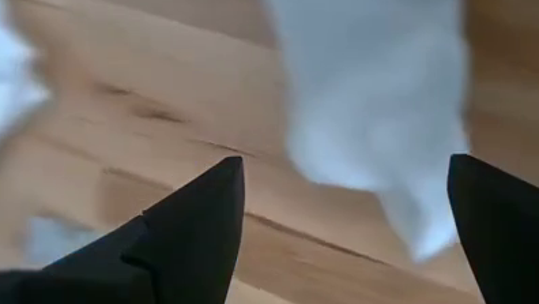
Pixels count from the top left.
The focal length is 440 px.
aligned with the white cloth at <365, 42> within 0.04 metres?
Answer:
Yes.
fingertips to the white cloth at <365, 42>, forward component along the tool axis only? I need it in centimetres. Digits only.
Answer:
8.7
